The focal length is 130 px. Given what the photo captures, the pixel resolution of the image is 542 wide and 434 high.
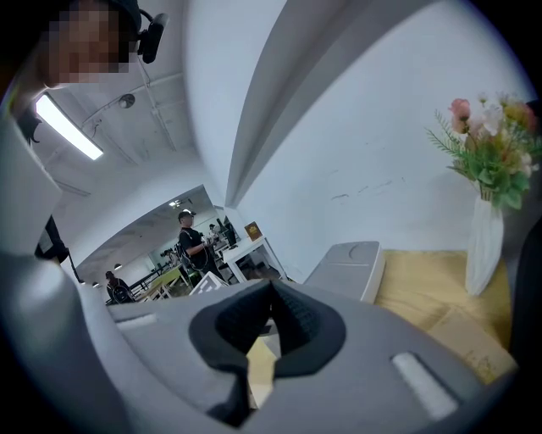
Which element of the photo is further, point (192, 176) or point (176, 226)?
point (176, 226)

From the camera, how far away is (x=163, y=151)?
7.381 feet

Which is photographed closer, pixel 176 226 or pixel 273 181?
pixel 273 181

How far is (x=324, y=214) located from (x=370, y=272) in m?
0.38

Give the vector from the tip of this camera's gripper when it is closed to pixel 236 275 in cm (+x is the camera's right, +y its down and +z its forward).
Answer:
(-45.5, 74.4, 149.7)

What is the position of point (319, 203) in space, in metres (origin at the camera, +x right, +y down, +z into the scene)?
(0.241, -0.064, 0.608)

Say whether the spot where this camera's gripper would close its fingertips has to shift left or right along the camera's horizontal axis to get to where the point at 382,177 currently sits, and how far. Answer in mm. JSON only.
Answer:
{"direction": "right", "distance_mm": 353}

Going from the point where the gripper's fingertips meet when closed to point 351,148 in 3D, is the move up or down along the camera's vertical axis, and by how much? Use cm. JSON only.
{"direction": "up", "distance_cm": 27.8}

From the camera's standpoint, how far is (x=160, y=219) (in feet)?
14.92

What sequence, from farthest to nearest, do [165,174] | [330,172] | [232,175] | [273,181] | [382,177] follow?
[165,174] > [232,175] > [273,181] > [330,172] > [382,177]

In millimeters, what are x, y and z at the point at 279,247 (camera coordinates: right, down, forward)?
(94, 363, 1462)

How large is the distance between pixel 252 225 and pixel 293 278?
3.001 ft

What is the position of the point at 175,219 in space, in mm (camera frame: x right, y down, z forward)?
(-4154, 138, 4830)

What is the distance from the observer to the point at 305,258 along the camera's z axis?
3.357 ft

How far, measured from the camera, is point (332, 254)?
17.78 inches

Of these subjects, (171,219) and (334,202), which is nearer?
(334,202)

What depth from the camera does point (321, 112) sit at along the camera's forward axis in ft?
1.21

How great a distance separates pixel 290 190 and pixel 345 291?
1.980 ft

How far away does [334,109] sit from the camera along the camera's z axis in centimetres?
32.6

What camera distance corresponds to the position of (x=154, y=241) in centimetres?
439.2

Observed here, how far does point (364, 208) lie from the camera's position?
1.366 ft

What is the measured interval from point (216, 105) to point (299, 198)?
2.649 feet

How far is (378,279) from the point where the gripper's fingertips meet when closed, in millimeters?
394

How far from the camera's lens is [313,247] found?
0.84 m

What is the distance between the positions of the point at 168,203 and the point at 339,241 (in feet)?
10.47

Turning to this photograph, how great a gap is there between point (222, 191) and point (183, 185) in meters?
1.20

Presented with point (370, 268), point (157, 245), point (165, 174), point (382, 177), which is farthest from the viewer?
point (157, 245)
